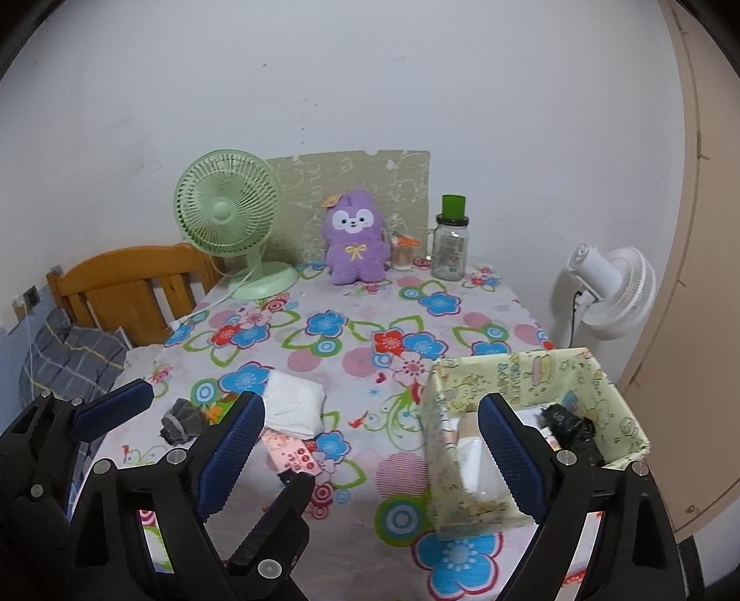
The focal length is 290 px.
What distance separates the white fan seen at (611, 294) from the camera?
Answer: 59.8 centimetres.
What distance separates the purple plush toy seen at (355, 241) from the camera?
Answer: 61.7 centimetres.
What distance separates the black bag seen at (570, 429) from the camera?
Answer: 23.4 centimetres.
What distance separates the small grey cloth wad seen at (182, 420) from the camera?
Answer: 28.2 centimetres.
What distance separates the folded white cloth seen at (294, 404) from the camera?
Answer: 31.0 centimetres.
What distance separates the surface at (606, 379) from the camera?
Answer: 22.4 centimetres.
